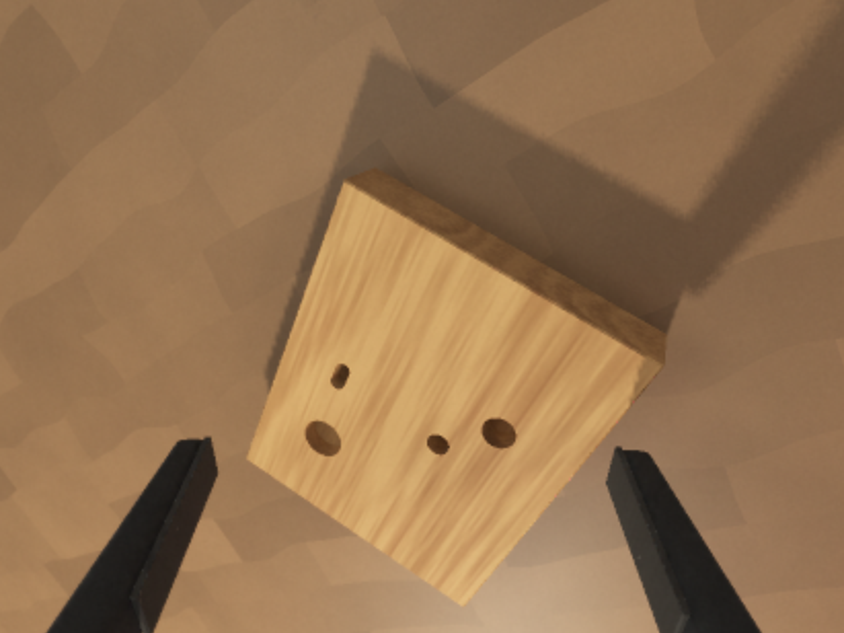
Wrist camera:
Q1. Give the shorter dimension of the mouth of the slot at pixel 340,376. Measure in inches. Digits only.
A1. 0.2

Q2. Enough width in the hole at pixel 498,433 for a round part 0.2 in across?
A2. yes

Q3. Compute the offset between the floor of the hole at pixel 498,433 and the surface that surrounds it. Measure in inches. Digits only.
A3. 0.3

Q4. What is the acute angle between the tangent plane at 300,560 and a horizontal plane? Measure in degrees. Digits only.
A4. 0

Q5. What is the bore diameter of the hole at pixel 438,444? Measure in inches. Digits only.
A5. 0.3

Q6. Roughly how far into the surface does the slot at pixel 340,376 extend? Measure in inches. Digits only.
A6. 0.2

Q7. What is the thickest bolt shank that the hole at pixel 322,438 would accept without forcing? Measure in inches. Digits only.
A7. 0.5

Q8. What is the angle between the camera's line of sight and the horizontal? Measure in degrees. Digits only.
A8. 58

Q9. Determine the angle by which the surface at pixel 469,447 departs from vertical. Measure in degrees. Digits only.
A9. 90

